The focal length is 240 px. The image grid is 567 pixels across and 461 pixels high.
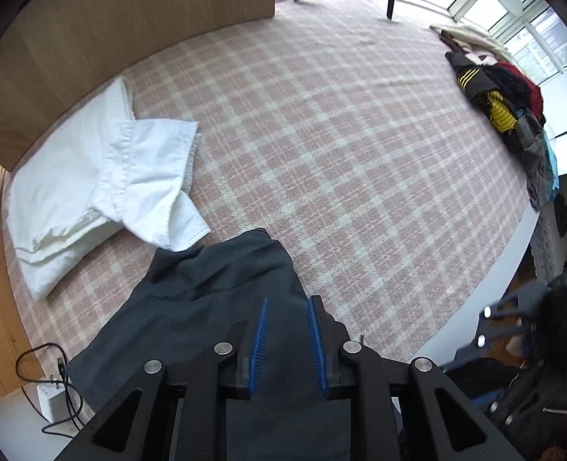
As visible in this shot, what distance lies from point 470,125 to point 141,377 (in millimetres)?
571

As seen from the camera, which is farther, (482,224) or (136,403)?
(482,224)

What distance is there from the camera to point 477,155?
0.315 meters

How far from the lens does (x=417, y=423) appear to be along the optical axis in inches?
1.71

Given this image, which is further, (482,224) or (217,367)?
(482,224)

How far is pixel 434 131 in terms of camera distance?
0.308 meters

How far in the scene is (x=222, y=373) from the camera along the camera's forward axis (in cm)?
6.7

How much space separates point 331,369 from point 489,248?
0.384 metres

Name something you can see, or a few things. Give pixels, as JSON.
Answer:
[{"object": "pink plaid bed", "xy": [349, 143]}, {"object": "dark grey garment", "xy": [200, 299]}, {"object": "wooden headboard", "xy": [120, 32]}, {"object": "folded white garment", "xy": [101, 173]}]

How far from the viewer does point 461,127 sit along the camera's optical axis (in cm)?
32.4

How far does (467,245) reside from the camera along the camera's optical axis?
27.1 centimetres

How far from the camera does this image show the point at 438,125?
1.026ft

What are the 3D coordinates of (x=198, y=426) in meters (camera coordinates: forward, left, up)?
(0.041, 0.022, -0.049)

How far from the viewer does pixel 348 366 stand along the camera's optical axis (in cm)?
7.0

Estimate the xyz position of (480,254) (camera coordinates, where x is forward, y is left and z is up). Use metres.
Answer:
(0.272, -0.309, -0.034)

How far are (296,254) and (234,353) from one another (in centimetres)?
17.4
